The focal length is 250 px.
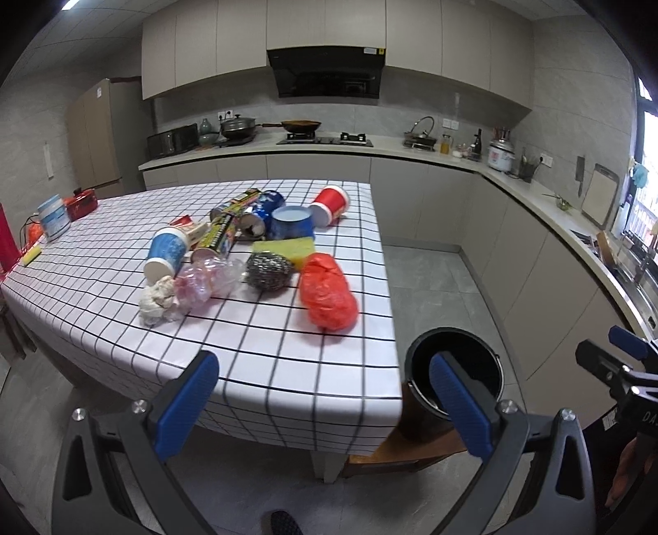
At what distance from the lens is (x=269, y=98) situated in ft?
5.892

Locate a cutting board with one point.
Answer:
(599, 202)

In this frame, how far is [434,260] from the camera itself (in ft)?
6.274

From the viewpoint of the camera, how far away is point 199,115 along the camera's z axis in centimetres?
189.6

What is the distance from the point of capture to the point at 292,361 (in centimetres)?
24.8

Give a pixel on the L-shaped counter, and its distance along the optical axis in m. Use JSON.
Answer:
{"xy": [411, 154], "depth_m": 1.554}

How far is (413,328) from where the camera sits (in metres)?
1.368

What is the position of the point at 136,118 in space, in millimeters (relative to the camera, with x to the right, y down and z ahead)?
(-1834, -1592, 1559)

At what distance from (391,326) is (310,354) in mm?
104

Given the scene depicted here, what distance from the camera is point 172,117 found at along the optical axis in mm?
1888

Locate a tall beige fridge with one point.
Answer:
[101,136]

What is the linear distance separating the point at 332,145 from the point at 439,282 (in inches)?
49.08

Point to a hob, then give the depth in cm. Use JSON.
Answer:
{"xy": [325, 140], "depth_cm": 172.7}

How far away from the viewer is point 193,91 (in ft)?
5.639

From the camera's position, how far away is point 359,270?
37.5 cm

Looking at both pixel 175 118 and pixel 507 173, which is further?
pixel 175 118

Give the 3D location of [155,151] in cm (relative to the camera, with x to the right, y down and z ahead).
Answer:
(-160.9, -124.6, 178.5)

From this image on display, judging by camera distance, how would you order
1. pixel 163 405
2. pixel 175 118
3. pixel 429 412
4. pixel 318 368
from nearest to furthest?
pixel 163 405
pixel 318 368
pixel 429 412
pixel 175 118

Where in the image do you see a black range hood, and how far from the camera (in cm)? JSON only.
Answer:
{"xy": [327, 72], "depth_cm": 149.3}

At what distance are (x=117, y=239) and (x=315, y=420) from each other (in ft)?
2.055

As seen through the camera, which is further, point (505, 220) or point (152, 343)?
point (505, 220)

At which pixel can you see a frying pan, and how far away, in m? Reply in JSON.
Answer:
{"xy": [302, 124], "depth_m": 1.693}

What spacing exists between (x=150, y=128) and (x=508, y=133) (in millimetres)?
3523
